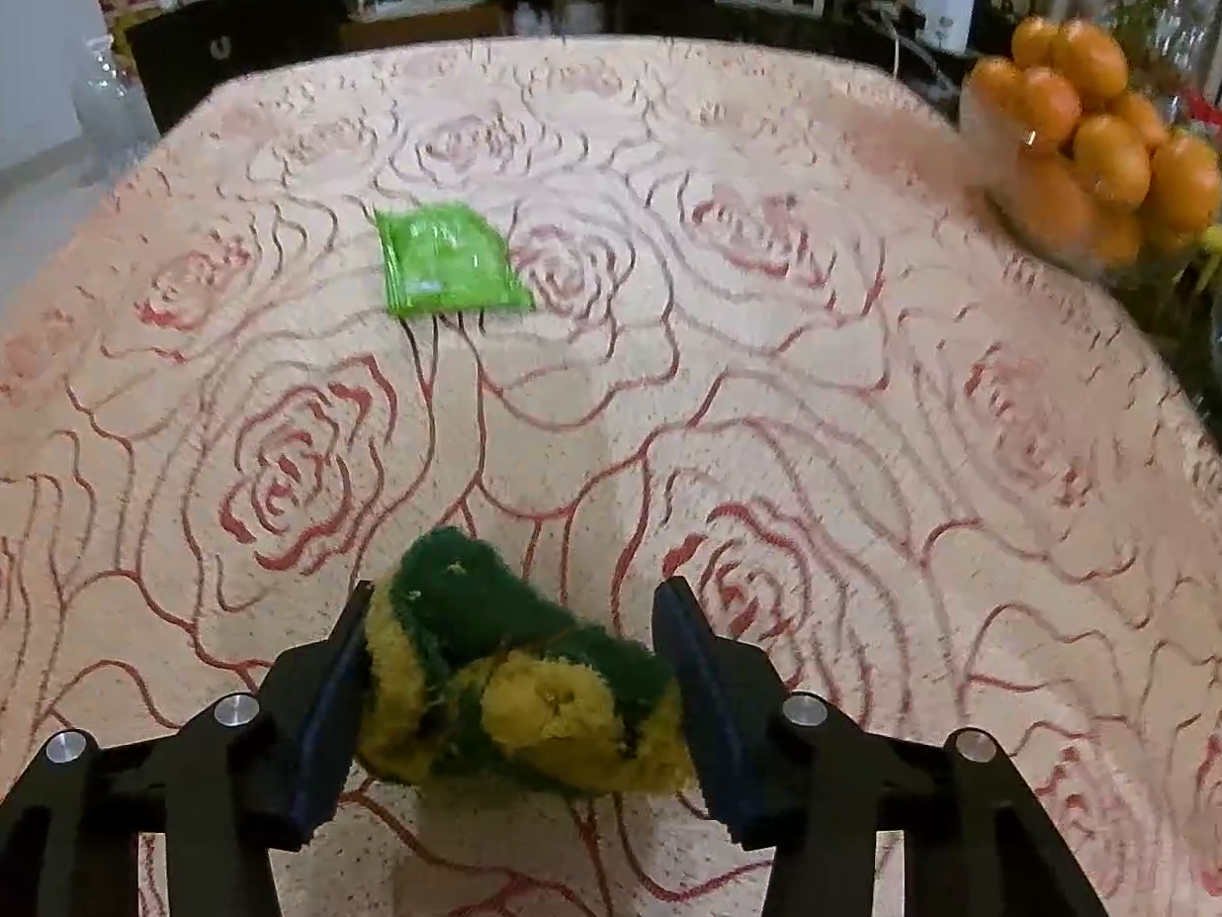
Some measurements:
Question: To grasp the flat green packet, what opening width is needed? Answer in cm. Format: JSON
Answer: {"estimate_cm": 4.6}

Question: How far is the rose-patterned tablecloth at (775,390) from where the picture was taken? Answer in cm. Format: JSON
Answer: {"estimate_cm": 18.7}

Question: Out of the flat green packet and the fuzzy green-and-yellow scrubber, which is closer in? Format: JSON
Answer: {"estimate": "fuzzy green-and-yellow scrubber"}

